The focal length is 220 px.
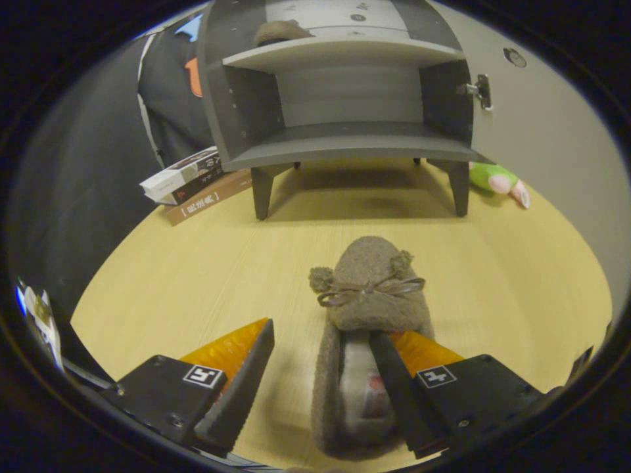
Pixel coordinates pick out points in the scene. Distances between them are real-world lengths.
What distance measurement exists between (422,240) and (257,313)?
9.16 inches

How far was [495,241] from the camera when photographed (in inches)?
9.37

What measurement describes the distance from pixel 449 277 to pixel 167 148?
1.061 m

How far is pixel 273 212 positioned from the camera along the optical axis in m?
0.385

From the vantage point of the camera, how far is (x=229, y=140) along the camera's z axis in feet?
0.837

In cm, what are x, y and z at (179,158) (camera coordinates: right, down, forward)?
(-58.2, -38.7, 73.0)

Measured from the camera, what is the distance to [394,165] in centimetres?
50.1

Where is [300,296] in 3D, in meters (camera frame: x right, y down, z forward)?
(-0.017, 0.073, 0.221)

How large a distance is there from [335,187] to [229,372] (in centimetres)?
41.1

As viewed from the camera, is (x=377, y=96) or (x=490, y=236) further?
(x=377, y=96)

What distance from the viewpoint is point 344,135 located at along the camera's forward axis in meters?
0.304

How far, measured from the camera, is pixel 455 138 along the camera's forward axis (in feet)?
0.866

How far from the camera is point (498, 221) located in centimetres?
27.8

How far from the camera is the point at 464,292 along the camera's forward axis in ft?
0.602

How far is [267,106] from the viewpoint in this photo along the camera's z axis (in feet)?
1.178

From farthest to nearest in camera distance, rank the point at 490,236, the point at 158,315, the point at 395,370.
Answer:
the point at 490,236, the point at 158,315, the point at 395,370

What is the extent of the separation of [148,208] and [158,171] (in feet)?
0.645

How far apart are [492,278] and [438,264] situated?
0.077 meters

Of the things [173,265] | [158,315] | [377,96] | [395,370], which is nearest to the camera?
[395,370]

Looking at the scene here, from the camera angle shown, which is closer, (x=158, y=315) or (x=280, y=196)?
(x=158, y=315)

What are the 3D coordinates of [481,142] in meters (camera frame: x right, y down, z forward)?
(0.208, -0.140, 0.187)

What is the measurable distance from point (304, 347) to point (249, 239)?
215mm

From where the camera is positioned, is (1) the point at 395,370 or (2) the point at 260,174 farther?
(2) the point at 260,174
